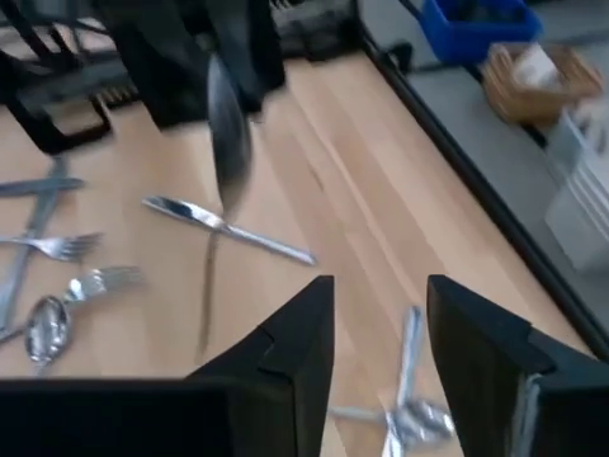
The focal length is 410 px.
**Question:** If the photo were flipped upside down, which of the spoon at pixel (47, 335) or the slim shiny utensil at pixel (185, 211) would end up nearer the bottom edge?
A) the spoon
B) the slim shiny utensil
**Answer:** B) the slim shiny utensil

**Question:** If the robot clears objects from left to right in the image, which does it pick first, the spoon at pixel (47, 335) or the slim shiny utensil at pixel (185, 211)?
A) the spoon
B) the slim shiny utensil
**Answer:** A) the spoon

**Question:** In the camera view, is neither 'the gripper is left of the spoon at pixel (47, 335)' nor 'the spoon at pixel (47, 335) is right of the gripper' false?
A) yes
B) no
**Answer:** B) no

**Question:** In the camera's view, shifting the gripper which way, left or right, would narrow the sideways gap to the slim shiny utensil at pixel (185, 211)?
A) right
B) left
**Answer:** B) left

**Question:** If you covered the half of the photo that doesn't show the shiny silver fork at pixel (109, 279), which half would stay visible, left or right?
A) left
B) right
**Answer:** A) left

